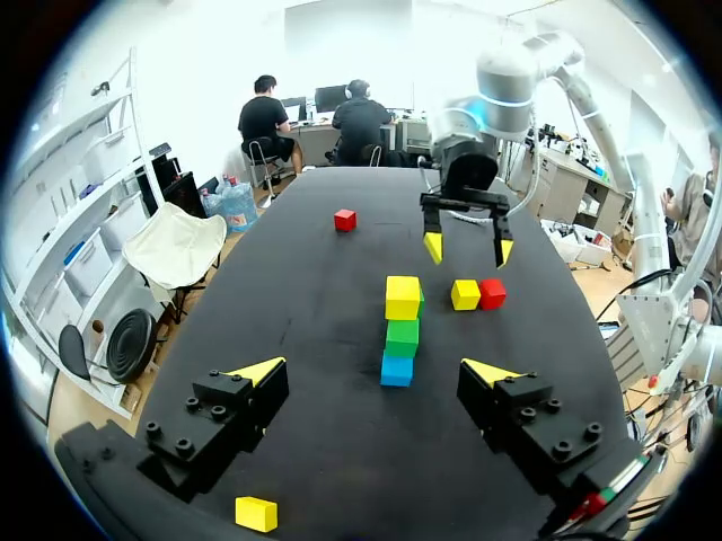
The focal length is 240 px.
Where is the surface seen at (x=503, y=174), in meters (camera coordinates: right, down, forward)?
(1.450, -1.121, 2.154)

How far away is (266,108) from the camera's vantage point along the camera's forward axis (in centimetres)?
160.4

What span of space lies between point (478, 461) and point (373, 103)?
84.51 inches

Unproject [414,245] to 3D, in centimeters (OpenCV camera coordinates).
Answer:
(7.5, -5.4, 41.4)

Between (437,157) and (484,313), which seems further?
(437,157)

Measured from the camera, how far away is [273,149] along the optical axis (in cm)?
188.8

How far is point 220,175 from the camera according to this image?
6.634 feet

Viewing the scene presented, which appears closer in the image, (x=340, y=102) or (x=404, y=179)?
(x=404, y=179)

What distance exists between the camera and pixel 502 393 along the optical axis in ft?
0.21

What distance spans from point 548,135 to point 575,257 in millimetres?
1094

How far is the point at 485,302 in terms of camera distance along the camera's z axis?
0.966 ft

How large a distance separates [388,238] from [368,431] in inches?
12.72

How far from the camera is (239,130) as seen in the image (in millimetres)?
1723

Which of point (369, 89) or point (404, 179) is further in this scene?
point (369, 89)

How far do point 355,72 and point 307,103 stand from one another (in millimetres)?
719

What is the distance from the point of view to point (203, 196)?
5.020 ft

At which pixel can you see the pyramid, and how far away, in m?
[403,334], 0.215 m

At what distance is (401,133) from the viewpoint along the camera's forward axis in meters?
2.18
